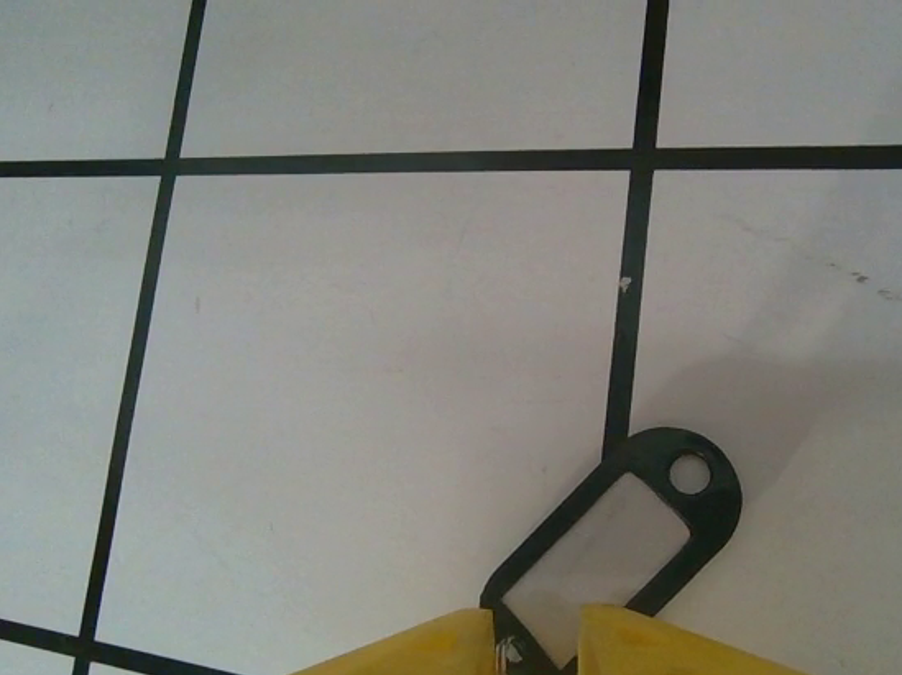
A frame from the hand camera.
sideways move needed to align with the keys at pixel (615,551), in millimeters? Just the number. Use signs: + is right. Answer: 12
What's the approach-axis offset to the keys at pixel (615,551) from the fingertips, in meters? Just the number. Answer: 0.012
